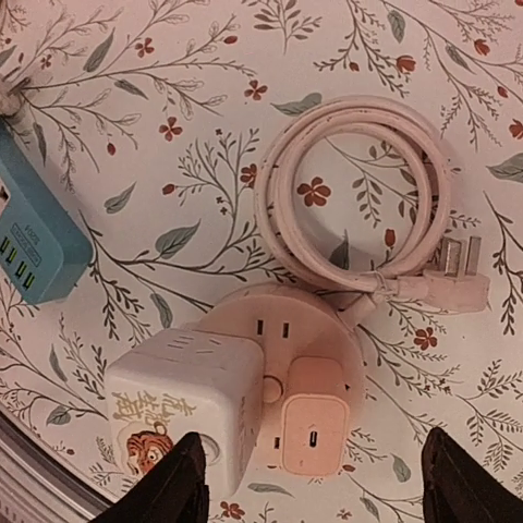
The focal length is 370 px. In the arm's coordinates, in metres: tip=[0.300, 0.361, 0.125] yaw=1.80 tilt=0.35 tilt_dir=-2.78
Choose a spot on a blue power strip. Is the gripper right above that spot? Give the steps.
Blue power strip: at (41, 250)
Spot straight below the gripper: (318, 378)
Gap right in the image ≈ -0.160 m
Gap up in the image ≈ 0.055 m
Image right, in the arm's axes = (cos(yaw), sin(yaw)) = (cos(1.80), sin(1.80)) = (-0.227, 0.974)
Image up, in the arm's axes = (-sin(yaw), cos(yaw)) = (-0.974, -0.227)
Move = gap right × image right + gap up × image up = -0.160 × (-0.227, 0.974) + 0.055 × (-0.974, -0.227) = (-0.017, -0.168) m
New position = tip + move = (0.300, 0.361) + (-0.017, -0.168) = (0.283, 0.193) m
Distance to move = √((-0.017)² + (-0.168)²) = 0.169 m
Lined up (within 0.02 m)? 0.169 ≥ 0.02, so no
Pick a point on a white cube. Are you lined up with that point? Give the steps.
White cube: at (184, 381)
Spot straight below the gripper: (318, 378)
Gap right in the image ≈ -0.047 m
Gap up in the image ≈ 0.007 m
Image right, in the arm's axes = (cos(yaw), sin(yaw)) = (cos(1.80), sin(1.80)) = (-0.227, 0.974)
Image up, in the arm's axes = (-sin(yaw), cos(yaw)) = (-0.974, -0.227)
Move = gap right × image right + gap up × image up = -0.047 × (-0.227, 0.974) + 0.007 × (-0.974, -0.227) = (0.004, -0.047) m
New position = tip + move = (0.300, 0.361) + (0.004, -0.047) = (0.304, 0.314) m
Distance to move = √(0.004² + (-0.047)²) = 0.047 m
Lined up (within 0.02 m)? 0.047 ≥ 0.02, so no
